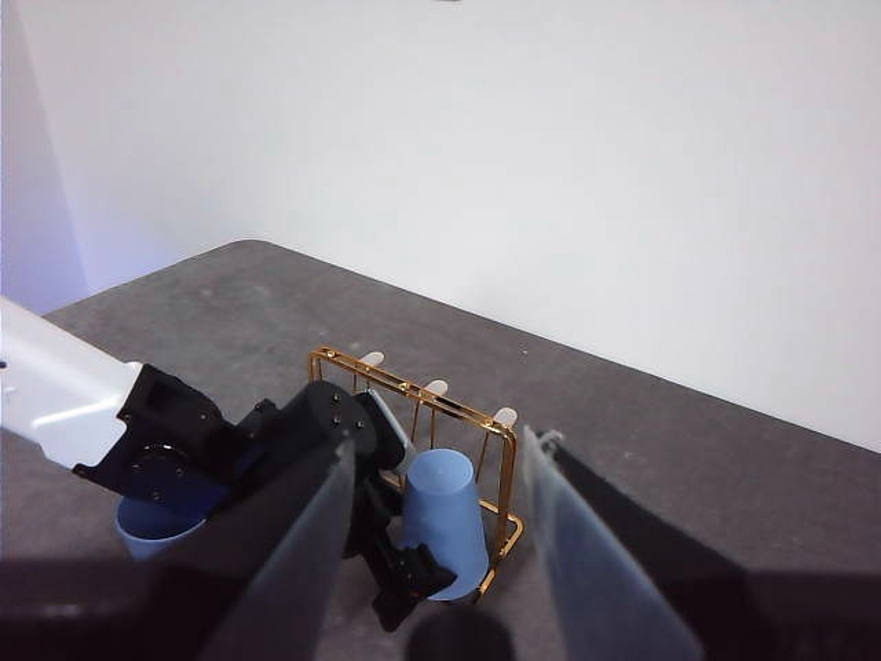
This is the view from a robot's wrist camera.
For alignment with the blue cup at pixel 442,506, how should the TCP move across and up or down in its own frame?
0.6 centimeters left / 23.1 centimeters down
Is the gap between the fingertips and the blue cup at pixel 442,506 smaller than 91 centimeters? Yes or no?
yes
